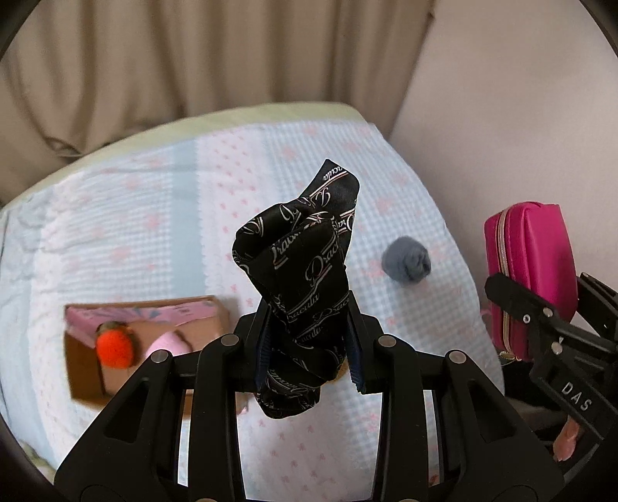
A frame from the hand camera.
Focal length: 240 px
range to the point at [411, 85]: 0.631 m
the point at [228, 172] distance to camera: 0.516 m
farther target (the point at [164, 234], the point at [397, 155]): the point at [397, 155]
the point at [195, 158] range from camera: 0.524 m
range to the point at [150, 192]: 0.469 m
